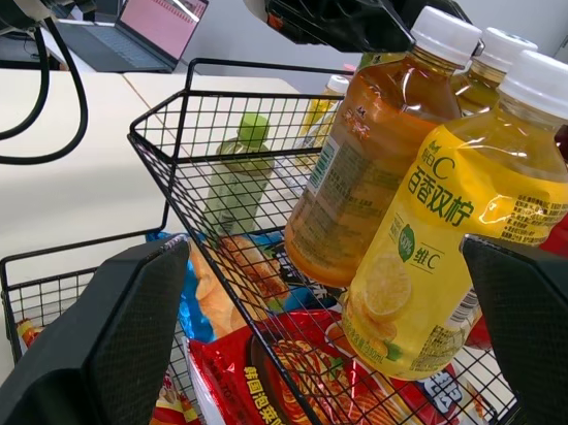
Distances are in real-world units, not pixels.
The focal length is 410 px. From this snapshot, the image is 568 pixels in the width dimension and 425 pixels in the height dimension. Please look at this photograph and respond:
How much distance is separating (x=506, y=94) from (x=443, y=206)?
4.7cm

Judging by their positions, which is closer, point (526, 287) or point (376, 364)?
point (526, 287)

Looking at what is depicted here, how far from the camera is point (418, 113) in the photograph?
0.177 metres

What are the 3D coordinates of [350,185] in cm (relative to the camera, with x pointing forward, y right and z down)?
(21.0, 3.5, -1.4)

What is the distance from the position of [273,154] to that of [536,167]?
0.933 feet

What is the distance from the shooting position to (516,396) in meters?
0.078

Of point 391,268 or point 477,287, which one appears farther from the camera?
point 391,268

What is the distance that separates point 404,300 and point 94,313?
0.148 metres

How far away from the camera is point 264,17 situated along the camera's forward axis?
0.688ft

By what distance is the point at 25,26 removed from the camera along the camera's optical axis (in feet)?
0.837

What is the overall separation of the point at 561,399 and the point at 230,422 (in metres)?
0.220

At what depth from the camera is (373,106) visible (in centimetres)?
18.3

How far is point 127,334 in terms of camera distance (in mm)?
67

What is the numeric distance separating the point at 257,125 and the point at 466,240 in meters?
0.325

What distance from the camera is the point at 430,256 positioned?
0.167 metres

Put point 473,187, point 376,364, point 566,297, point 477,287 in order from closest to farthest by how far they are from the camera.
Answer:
1. point 566,297
2. point 477,287
3. point 473,187
4. point 376,364

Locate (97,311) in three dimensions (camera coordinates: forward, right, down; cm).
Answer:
(6.5, -3.0, 1.6)

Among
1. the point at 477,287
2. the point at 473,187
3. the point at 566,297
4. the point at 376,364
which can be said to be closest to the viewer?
the point at 566,297

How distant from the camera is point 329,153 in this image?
0.219 meters

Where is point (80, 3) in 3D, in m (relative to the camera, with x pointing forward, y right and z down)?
(0.260, -0.131, -0.134)

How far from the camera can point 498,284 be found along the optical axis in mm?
85

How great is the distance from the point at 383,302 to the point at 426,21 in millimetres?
128

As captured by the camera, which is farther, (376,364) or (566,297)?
(376,364)
